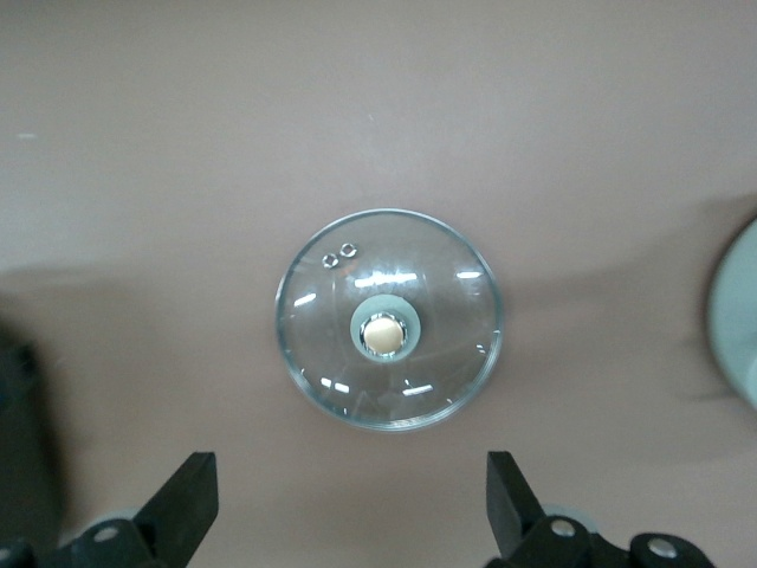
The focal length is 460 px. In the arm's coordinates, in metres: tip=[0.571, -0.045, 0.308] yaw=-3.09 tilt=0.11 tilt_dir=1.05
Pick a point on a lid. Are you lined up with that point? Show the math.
Lid: pixel (389, 317)
Spot straight below the gripper: (389, 299)
Offset right in the image: about 0.000 m
Offset up in the image: about -0.017 m
Image right, in the arm's axes = (cos(yaw), sin(yaw)) = (cos(-3.09), sin(-3.09)) = (-0.999, -0.052)
Image up, in the arm's axes = (-sin(yaw), cos(yaw)) = (0.052, -0.999)
Move = offset right * image right + offset up * image up = 0.000 * (-0.999, -0.052) + (-0.017) * (0.052, -0.999) = (-0.001, 0.017) m
New position = tip + move = (0.571, -0.045) + (-0.001, 0.017) = (0.570, -0.028) m
Length of the move = sqrt((-0.001)^2 + 0.017^2) = 0.017 m
Lined up (within 0.02 m)? 0.017 < 0.02, so yes
